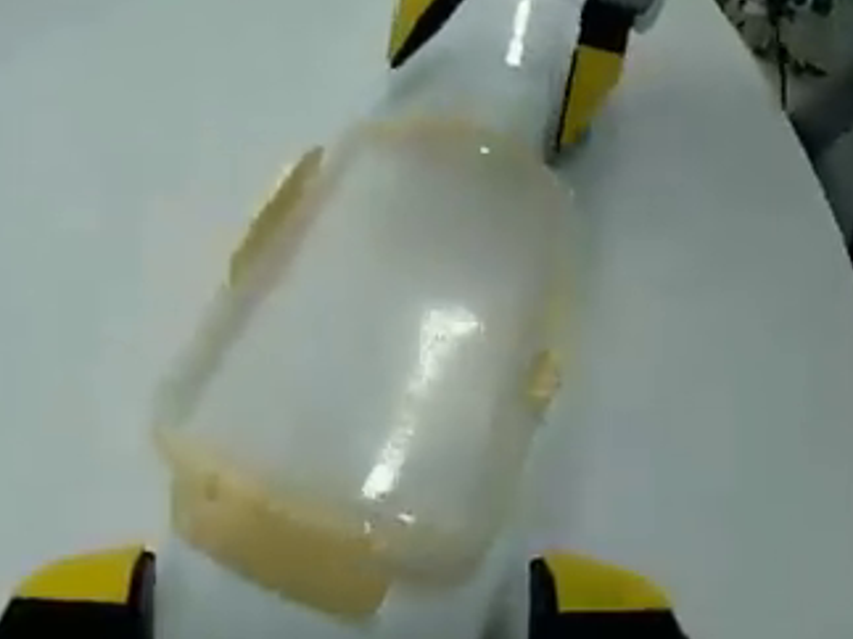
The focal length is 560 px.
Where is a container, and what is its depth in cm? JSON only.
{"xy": [357, 397], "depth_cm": 17.3}
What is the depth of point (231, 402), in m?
0.17
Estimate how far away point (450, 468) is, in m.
0.16
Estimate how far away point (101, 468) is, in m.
0.15
